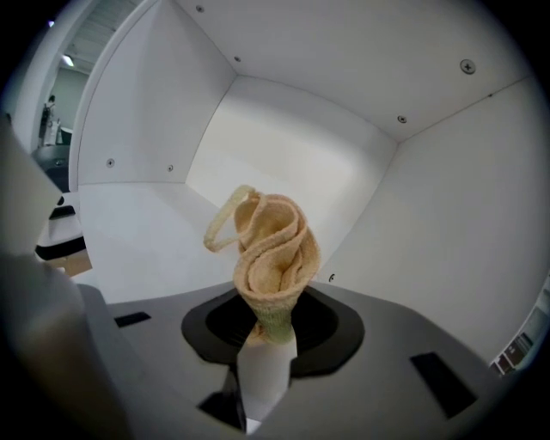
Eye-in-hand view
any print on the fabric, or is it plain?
plain, no print visible
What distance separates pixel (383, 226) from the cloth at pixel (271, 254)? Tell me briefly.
Just about 13.7 cm.
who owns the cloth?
can't tell from the photo
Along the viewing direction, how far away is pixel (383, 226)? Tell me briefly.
Maybe 12.4 cm.
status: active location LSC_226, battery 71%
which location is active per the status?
LSC_226
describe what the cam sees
A gripper is holding a bunched-up beige cloth with a loop in front of an open white compartment with screws in its panels.
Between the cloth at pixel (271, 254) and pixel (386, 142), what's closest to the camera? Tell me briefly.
The closer one is the cloth at pixel (271, 254).
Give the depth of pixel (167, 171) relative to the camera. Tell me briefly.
Its depth is about 23.8 cm.
